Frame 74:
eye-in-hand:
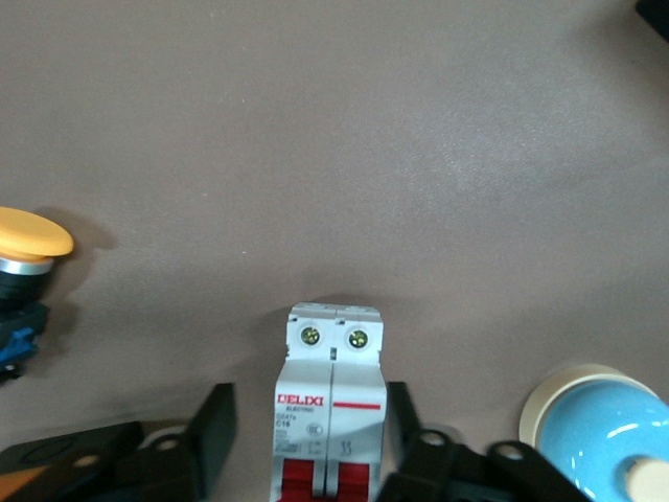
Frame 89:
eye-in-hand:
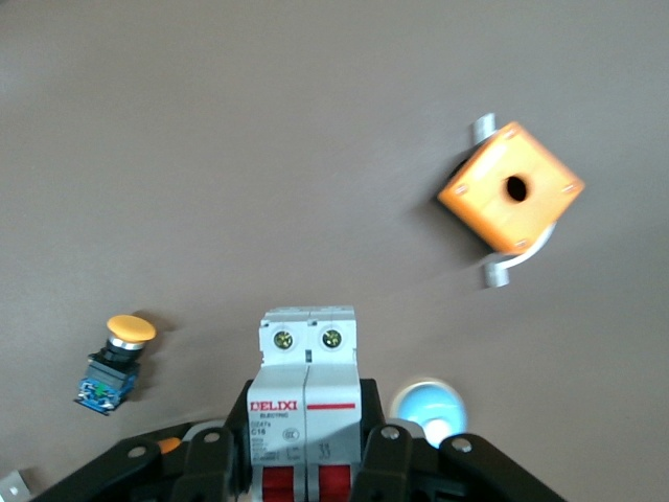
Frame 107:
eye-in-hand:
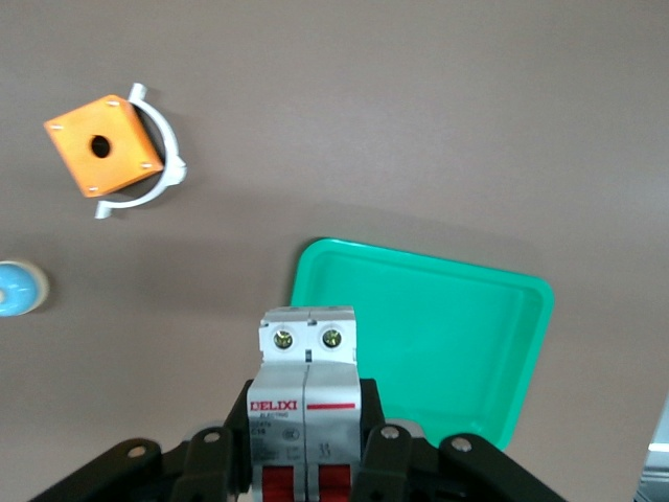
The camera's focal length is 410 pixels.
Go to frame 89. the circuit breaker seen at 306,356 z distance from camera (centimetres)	15
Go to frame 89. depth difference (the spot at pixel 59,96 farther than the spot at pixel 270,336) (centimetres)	22
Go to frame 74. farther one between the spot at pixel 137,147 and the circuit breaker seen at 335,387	spot at pixel 137,147
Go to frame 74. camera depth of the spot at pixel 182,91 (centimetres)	19
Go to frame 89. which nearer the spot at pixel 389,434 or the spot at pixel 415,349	spot at pixel 389,434
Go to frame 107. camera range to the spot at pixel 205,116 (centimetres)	45
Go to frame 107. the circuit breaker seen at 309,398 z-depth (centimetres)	13
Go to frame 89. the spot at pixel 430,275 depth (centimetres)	37
